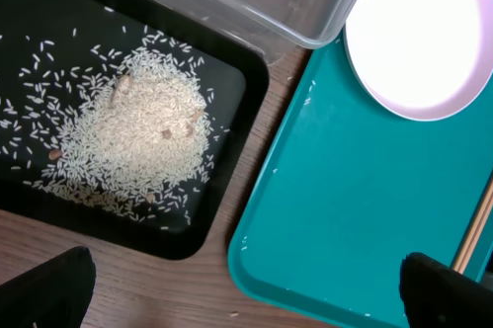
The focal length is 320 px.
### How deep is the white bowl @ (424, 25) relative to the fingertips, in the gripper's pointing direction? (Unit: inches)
Approximately 12 in.

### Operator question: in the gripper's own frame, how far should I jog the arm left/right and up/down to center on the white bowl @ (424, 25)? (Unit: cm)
Right by 19 cm; up by 4 cm.

